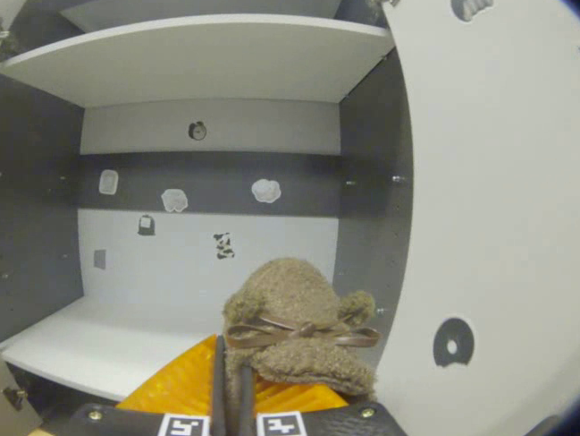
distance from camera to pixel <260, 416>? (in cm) 6.4 centimetres
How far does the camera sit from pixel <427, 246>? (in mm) 197 millimetres
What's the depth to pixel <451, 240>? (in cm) 16.8 centimetres
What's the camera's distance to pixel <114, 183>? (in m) 0.443 metres
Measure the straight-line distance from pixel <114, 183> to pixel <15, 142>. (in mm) 214 millimetres
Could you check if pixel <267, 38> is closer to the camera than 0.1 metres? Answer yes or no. No
